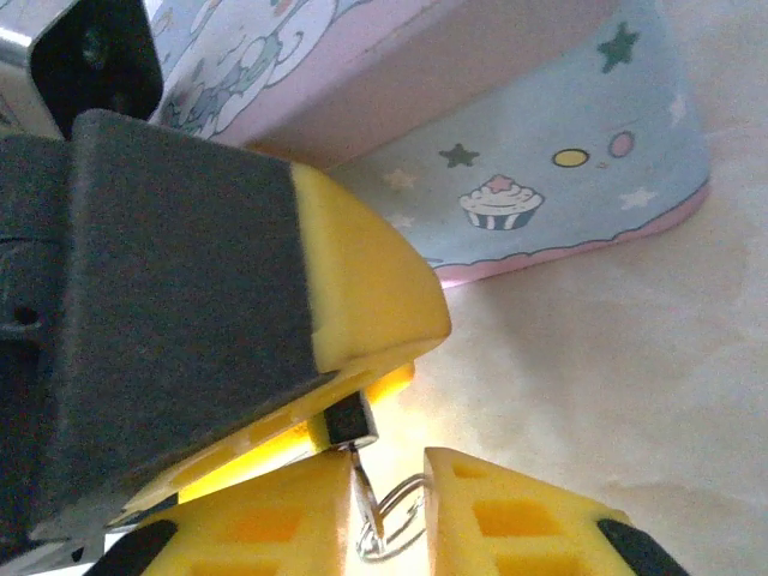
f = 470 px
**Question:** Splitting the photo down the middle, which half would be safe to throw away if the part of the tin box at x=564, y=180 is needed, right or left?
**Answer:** left

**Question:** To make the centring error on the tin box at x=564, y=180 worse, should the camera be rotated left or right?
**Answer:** left

